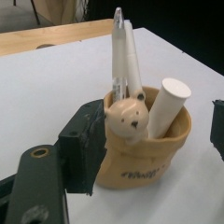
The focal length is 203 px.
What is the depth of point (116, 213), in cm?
18.1
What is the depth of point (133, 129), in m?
0.132
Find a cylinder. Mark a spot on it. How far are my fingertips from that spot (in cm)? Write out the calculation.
Where the fingertips would meet: at (156, 115), depth ≈ 11.2 cm
Cylinder: at (167, 106), depth ≈ 16.8 cm
Forward = object depth − fingertip depth = 16.8 − 11.2 = 5.6 cm
Right of the fingertips ≈ 1.4 cm
Down from the fingertips ≈ -0.6 cm
Straight-line distance = √(forward² + right² + down²) = √(5.6² + 1.4² + (-0.6)²) = 5.8 cm
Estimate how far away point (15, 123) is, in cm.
21.9
